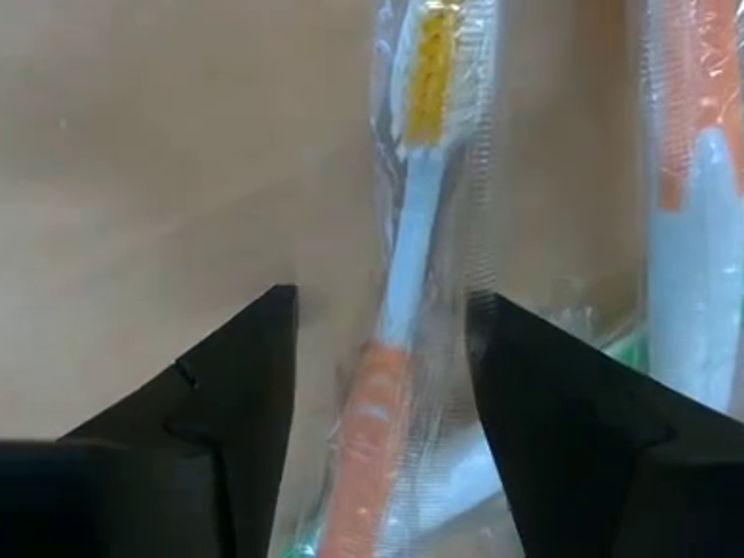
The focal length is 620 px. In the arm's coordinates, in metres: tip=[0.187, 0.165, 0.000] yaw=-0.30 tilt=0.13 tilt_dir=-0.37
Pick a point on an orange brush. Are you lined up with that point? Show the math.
Orange brush: at (404, 256)
Where the gripper would land: (383, 323)
Gap right in the image ≈ 0.003 m
Gap up in the image ≈ 0.014 m
Image right, in the arm's axes = (cos(yaw), sin(yaw)) = (cos(-0.30), sin(-0.30)) = (0.955, -0.296)
Image up, in the arm's axes = (-sin(yaw), cos(yaw)) = (0.296, 0.955)
Move = gap right × image right + gap up × image up = 0.003 × (0.955, -0.296) + 0.014 × (0.296, 0.955) = (0.007, 0.012) m
New position = tip + move = (0.187, 0.165) + (0.007, 0.012) = (0.194, 0.177) m
Length of the move = √(0.007² + 0.012²) = 0.014 m
Lined up (within 0.02 m)? 0.014 < 0.02, so yes
